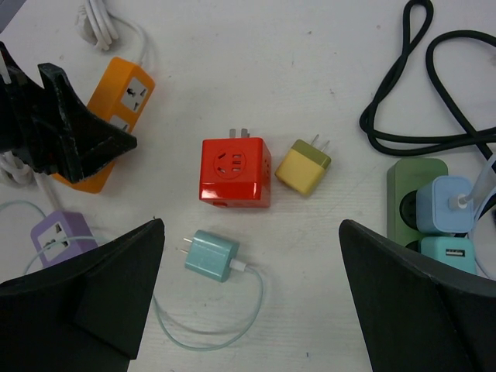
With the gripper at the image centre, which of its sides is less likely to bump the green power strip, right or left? Left.
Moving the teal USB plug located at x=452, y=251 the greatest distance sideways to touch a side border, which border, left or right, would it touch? Left.
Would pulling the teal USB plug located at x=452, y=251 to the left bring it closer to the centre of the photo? Yes.
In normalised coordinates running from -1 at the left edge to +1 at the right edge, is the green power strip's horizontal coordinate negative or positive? Positive.
